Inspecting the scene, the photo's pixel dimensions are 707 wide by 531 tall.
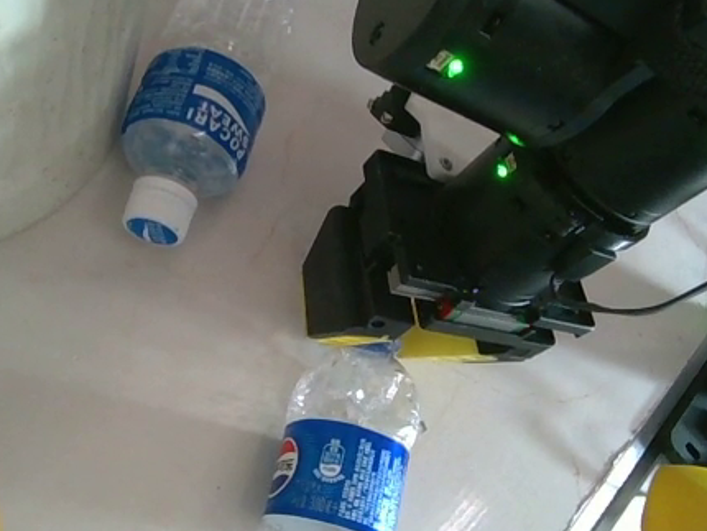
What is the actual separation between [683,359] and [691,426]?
47mm

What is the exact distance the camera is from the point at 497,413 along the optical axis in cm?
36.3

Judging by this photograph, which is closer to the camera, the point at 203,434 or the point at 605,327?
the point at 203,434

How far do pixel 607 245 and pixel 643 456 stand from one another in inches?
8.92

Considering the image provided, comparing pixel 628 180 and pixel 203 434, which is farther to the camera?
pixel 203 434

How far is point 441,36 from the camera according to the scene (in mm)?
153

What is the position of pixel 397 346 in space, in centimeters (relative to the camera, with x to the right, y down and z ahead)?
(2.1, 3.9, 31.9)

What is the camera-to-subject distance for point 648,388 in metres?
0.408

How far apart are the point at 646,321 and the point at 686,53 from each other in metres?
0.313

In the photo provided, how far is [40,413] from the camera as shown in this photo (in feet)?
0.908

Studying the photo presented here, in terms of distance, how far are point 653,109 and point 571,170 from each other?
0.031 metres

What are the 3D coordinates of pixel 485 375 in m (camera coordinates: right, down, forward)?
(0.074, 0.062, 0.369)

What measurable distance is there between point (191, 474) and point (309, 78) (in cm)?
24.4

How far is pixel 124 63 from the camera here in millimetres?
266

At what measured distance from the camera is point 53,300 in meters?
0.297

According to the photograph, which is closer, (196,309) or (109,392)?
(109,392)

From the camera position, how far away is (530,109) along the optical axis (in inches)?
6.71

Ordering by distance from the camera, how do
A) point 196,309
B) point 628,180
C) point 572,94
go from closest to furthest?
1. point 572,94
2. point 628,180
3. point 196,309

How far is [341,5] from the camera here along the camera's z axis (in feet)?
1.428

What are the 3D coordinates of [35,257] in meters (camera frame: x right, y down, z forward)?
(-0.153, -0.004, 0.301)

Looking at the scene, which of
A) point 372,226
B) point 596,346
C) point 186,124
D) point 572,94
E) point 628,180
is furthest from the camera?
point 596,346

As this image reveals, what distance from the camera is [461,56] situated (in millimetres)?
157

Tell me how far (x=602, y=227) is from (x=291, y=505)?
6.21 inches
